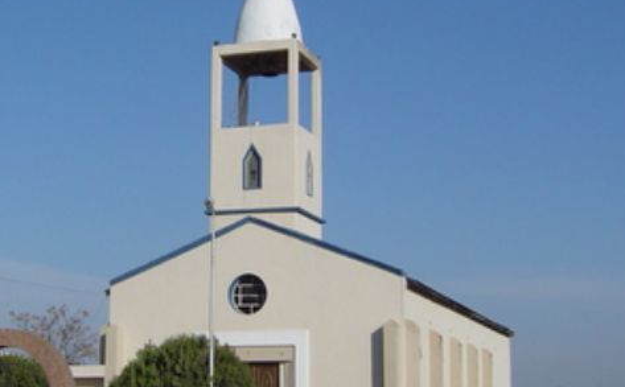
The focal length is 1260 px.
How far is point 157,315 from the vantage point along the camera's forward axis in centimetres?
3597

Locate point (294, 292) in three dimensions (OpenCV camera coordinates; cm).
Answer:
(-52, 276, 3508)

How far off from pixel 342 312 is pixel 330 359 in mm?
1337

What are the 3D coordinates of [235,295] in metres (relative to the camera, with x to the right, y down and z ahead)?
(-2.18, 2.90, 35.78)

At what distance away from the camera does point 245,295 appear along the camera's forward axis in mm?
35758

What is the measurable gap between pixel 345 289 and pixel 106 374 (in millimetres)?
7254

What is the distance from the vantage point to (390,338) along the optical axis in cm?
3344

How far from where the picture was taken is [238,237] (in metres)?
35.9

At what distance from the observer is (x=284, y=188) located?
3754 cm

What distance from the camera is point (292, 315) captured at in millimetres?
34975

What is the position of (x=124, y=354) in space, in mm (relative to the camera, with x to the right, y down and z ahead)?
(-5389, 4634, 35904)

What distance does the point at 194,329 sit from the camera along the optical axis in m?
35.6

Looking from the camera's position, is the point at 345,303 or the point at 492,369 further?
the point at 492,369

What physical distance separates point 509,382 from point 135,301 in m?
23.9

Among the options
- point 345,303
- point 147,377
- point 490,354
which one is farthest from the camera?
point 490,354

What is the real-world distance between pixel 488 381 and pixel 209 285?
17643mm

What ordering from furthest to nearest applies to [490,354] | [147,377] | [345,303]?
[490,354] > [345,303] > [147,377]

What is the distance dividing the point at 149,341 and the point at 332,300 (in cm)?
530

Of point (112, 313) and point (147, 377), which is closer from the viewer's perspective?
point (147, 377)

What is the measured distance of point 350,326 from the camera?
34395 millimetres

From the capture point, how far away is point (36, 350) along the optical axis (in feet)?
89.6

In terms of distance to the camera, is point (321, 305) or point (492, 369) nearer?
point (321, 305)

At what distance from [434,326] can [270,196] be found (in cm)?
649
